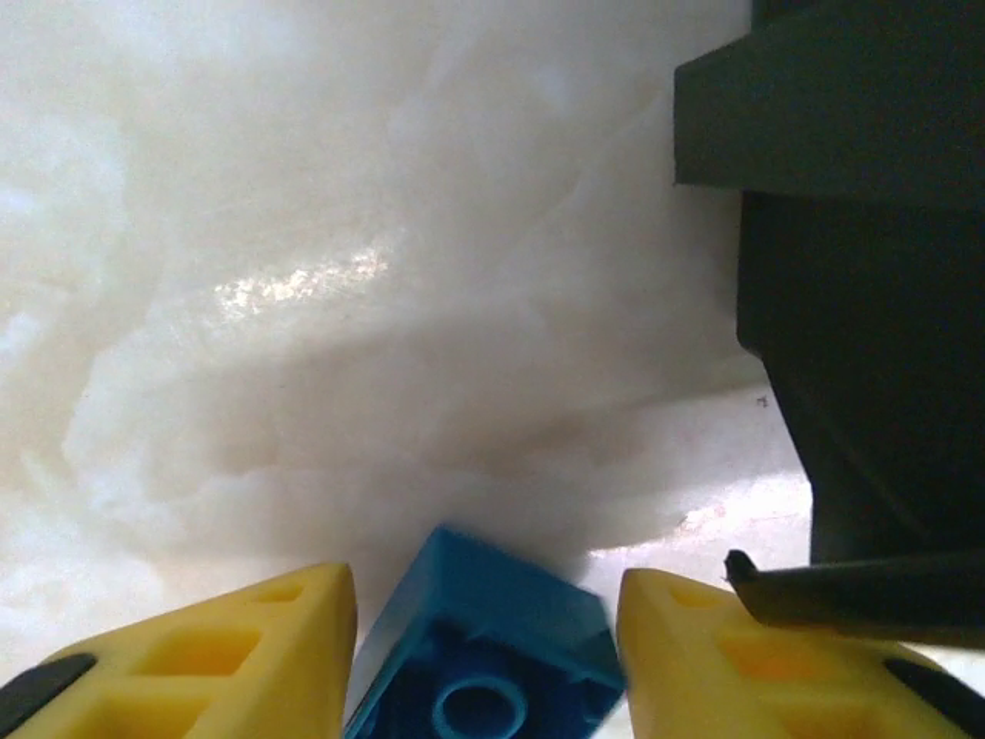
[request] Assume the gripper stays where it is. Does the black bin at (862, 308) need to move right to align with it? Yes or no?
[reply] No
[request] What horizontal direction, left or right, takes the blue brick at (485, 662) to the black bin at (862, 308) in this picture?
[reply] Right
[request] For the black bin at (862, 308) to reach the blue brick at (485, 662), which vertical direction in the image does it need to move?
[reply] Down
